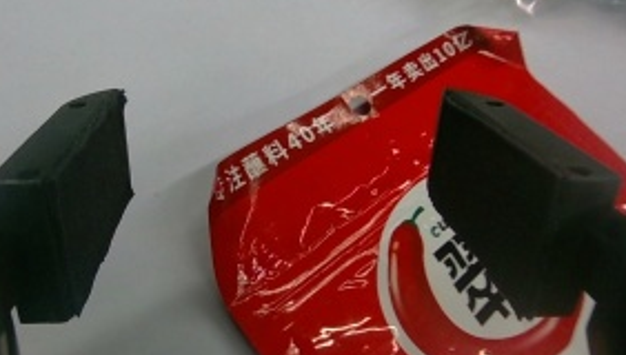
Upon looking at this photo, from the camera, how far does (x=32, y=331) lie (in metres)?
0.123

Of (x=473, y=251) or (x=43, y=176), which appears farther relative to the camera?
(x=473, y=251)

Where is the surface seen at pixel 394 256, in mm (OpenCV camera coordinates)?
(24, 24, 154)

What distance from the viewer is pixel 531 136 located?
0.302 ft

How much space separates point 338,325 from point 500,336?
50 millimetres

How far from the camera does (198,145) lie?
159mm

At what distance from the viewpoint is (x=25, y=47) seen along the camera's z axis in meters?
0.158

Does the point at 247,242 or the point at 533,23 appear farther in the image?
the point at 533,23

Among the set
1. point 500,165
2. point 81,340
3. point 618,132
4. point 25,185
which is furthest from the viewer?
point 618,132

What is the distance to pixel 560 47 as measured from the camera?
22.4 cm

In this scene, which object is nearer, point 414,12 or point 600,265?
point 600,265

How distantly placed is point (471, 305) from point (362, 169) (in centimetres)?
5.2

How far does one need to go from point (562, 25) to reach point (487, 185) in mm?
171

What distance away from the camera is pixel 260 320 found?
0.444 feet

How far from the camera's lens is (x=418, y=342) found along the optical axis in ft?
0.477

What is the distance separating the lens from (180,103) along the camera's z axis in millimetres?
164

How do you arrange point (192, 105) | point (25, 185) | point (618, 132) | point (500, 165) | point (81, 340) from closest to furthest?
1. point (25, 185)
2. point (500, 165)
3. point (81, 340)
4. point (192, 105)
5. point (618, 132)

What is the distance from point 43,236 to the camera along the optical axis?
0.070 metres

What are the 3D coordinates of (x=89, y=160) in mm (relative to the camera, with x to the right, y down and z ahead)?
(-40, -3, 82)

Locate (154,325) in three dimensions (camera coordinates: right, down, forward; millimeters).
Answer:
(-44, 41, 132)

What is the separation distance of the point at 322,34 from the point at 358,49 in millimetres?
16

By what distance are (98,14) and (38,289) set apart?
0.133 meters

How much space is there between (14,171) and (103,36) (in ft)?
0.381
